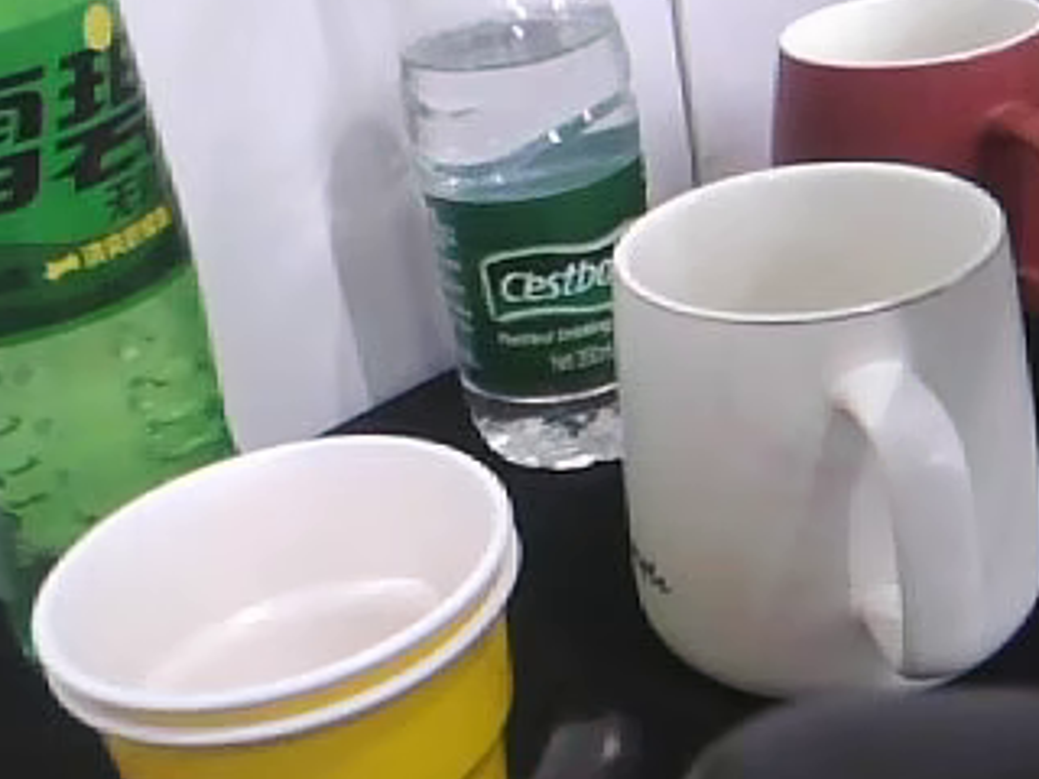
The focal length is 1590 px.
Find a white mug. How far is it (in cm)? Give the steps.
Location: (823, 368)
Edges: (625, 449), (1029, 408)
Apparent size = √((1029 - 625)² + (449 - 408)²) = 406 px
True size ≈ 7.7 cm
Distance from the camera = focal length · true size / apparent size = 1590 · 7.7 / 406 = 30.2 cm
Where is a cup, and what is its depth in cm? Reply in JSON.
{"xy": [946, 79], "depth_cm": 39.4}
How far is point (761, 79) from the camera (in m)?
0.521
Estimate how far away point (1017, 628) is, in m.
0.316
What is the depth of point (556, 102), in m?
0.363
